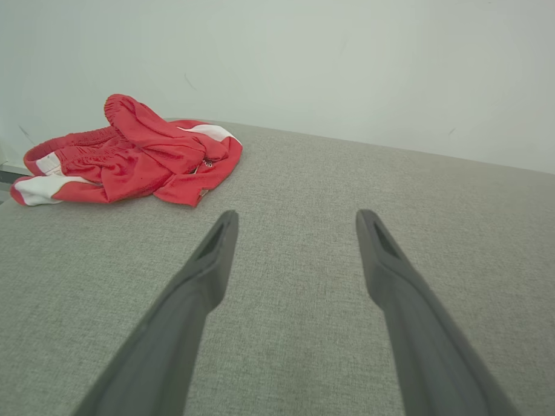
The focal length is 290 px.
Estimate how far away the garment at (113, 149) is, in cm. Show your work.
Actual size ~ 22.5 cm
Edges: (31, 149), (241, 150)
Size in the image = sqrt((241 - 31)**2 + (150 - 149)**2) = 210 px
Distance from the camera = focal length * actual size / size in the image = 290 * 22.5 / 210 = 31.1 cm
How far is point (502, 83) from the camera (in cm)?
55.9
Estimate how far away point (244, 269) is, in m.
0.227
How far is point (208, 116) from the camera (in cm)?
65.7
